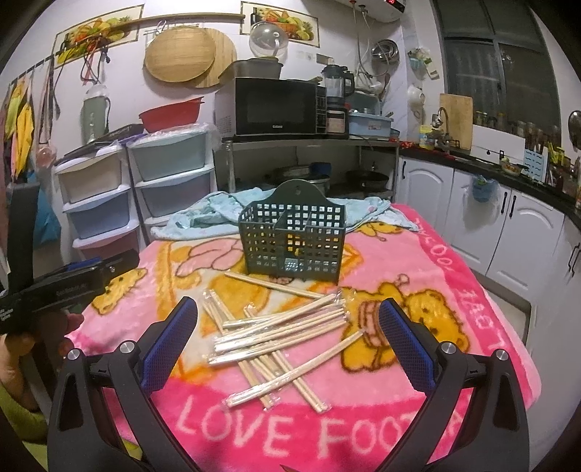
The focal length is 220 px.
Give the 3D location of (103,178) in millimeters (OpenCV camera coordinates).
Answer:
(-722, -233, 624)

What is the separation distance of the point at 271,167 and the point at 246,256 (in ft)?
3.37

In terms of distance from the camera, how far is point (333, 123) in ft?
3.40

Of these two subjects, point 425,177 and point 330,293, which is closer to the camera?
point 330,293

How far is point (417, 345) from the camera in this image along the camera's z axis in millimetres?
69

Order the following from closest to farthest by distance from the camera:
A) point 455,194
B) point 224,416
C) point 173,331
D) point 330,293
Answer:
1. point 173,331
2. point 224,416
3. point 330,293
4. point 455,194

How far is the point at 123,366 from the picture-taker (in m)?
0.05

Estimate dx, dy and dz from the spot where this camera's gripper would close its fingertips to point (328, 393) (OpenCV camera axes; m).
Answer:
(0.044, 0.136, 0.073)

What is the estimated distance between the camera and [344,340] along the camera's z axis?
0.27 metres

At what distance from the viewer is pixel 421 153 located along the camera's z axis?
1.21m

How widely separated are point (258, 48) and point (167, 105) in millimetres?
742

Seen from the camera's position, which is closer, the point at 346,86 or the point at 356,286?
the point at 356,286

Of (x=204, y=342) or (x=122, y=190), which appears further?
(x=122, y=190)

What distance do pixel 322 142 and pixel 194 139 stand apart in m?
0.59

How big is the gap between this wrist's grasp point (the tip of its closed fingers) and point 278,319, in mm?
182

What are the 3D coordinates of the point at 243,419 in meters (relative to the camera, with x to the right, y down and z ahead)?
(-0.047, 0.191, 0.173)

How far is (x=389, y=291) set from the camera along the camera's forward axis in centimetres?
35.2

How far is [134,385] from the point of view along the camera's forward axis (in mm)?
45

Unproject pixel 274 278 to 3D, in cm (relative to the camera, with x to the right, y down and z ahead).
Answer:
(-2.5, 7.3, 40.2)

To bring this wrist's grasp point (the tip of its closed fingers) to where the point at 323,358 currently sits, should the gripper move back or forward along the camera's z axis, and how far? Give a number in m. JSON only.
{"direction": "forward", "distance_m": 0.112}

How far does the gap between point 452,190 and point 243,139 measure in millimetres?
1233

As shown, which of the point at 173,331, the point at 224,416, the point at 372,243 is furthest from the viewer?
the point at 372,243

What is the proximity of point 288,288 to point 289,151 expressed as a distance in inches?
45.99

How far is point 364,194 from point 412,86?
1.11 metres

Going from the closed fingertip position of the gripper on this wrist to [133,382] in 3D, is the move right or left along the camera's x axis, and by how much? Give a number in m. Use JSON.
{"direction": "left", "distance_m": 0.050}

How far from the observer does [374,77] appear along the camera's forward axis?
1423 millimetres

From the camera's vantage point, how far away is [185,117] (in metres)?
0.72
